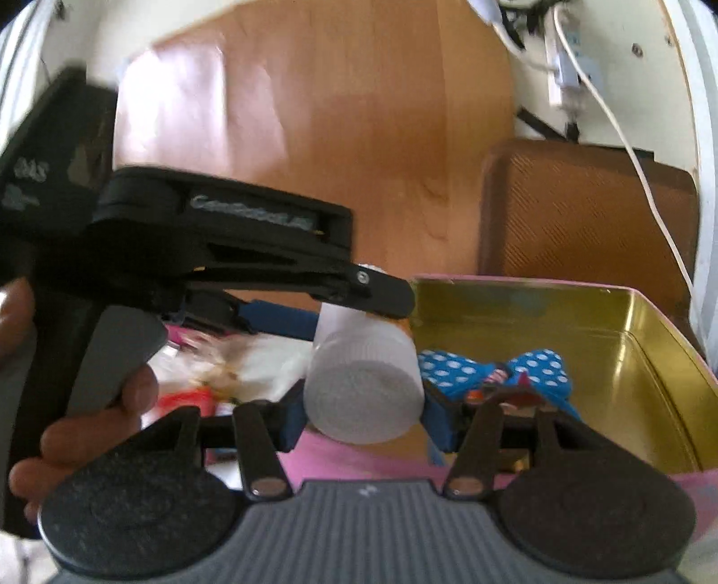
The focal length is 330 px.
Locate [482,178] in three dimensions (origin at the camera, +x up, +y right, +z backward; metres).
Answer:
(0.166, 0.147, -0.383)

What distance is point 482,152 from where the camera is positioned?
0.370 meters

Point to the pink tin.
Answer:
(628, 342)

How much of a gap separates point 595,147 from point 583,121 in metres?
0.060

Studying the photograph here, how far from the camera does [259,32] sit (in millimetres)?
354

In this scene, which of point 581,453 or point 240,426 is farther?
point 240,426

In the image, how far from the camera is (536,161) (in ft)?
1.156

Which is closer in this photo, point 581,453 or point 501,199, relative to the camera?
point 581,453

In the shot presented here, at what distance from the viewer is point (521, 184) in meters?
0.364

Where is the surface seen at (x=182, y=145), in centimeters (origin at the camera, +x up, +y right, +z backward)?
(27.3, -31.0, -44.6)

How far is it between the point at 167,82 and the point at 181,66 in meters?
0.043

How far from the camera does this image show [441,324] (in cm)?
43.3

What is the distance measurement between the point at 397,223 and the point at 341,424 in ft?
1.164

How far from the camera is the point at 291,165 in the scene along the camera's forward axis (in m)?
0.424

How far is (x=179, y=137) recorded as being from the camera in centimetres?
44.1

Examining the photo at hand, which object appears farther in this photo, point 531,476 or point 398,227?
point 398,227

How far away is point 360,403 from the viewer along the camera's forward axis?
118 millimetres

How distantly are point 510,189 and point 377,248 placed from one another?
19.7cm
